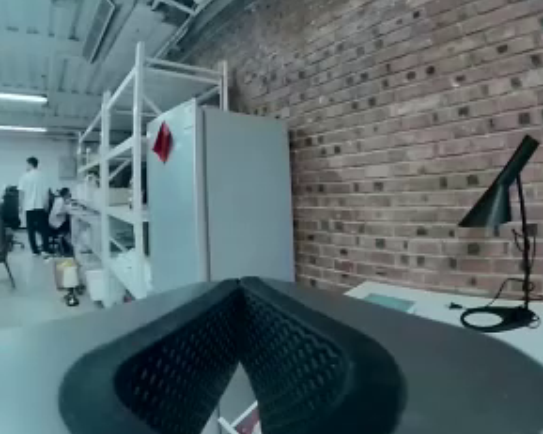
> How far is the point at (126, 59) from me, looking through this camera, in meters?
2.409 meters
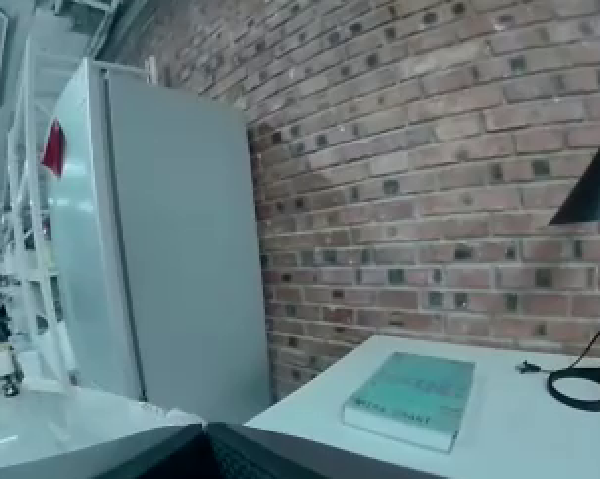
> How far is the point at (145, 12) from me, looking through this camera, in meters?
1.401 meters
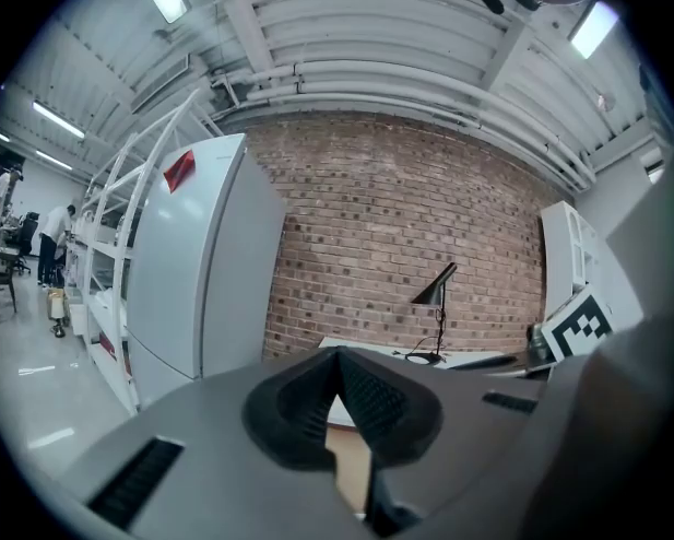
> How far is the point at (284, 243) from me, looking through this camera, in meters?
1.009 meters
